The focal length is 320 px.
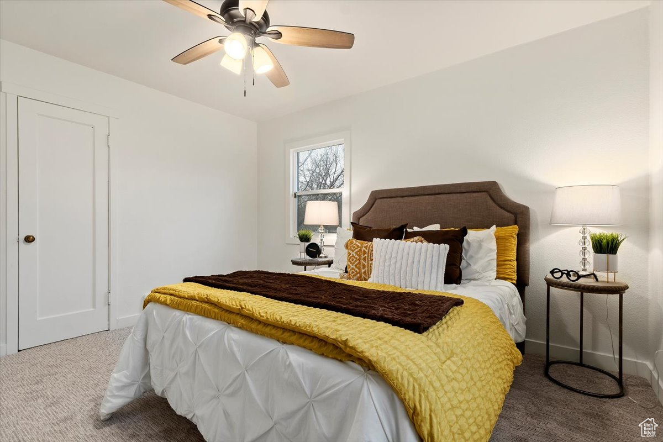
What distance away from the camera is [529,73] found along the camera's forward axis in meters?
2.64

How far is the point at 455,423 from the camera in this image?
954 millimetres

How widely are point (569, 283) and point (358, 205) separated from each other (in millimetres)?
2065

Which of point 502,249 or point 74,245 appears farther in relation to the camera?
point 74,245

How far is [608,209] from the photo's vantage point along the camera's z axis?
207 centimetres

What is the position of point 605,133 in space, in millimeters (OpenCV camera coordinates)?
(1974, -626, 2338)

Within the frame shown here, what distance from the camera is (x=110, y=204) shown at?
10.6 feet

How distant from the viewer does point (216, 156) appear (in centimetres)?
424

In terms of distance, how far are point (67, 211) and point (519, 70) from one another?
13.6ft

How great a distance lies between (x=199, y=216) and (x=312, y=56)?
7.76 feet

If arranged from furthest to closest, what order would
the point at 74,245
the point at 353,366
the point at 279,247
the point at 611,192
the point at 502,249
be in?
the point at 279,247
the point at 74,245
the point at 502,249
the point at 611,192
the point at 353,366

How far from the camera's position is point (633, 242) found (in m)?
2.24

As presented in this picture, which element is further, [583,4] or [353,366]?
[583,4]

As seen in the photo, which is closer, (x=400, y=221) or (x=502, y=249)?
(x=502, y=249)

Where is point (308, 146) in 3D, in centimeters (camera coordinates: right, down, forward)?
(-29, -95, 413)

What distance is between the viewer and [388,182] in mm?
3420

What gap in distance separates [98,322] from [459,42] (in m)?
4.13

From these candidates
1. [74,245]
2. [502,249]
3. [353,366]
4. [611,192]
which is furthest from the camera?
[74,245]

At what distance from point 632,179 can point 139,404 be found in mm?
3505

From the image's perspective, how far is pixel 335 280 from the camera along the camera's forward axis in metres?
2.21

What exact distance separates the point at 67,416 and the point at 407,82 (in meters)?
3.65

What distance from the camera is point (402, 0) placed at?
213 centimetres

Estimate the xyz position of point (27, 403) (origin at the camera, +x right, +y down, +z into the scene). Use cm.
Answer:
(-179, 107, 191)
